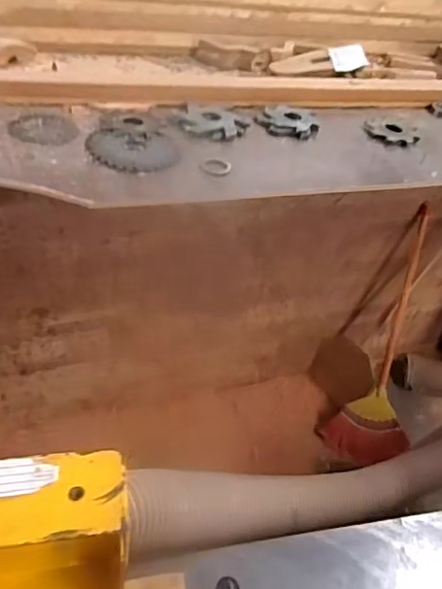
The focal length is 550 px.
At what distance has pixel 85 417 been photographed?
1988 mm

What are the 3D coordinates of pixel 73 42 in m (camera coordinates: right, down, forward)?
(-0.303, -0.519, 1.131)

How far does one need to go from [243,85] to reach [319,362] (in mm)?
1209

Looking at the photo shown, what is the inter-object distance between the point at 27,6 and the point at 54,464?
96.0cm

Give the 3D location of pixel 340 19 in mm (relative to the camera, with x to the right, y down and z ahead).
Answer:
(291, -669, 1320)

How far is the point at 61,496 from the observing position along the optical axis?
44.7cm

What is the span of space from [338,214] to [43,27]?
1.077 meters

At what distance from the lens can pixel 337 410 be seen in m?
2.065

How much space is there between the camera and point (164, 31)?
3.801 feet

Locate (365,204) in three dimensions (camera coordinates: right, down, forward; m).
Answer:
(0.481, -0.300, 1.822)

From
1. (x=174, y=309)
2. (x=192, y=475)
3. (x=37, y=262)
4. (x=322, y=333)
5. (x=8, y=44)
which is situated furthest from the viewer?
(x=322, y=333)

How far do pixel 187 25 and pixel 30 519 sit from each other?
1.044m

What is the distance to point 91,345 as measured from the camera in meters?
1.790

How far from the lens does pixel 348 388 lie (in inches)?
80.59

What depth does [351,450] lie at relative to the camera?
6.763 ft

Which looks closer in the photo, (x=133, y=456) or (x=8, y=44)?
(x=8, y=44)

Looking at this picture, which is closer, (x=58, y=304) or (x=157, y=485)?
(x=157, y=485)

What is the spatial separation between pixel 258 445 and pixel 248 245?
82.9 cm

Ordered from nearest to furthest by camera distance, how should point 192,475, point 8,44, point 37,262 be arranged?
point 8,44
point 192,475
point 37,262

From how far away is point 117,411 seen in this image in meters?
2.029

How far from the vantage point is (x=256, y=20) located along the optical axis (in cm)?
122.6

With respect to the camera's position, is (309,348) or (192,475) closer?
(192,475)

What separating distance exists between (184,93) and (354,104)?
0.356m
